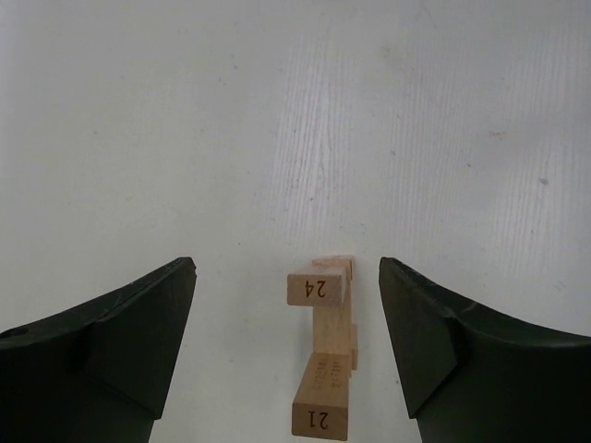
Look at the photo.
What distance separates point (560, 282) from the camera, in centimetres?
Close to 29.0 centimetres.
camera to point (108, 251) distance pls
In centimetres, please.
It's roughly 35.2 centimetres from the lens.
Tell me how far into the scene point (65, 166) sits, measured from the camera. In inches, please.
I'd say 14.3 inches.
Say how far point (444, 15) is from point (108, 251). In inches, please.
It comes to 14.9 inches.
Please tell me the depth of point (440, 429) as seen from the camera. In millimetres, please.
Roughly 87 millimetres.
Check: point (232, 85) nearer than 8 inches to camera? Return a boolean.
False
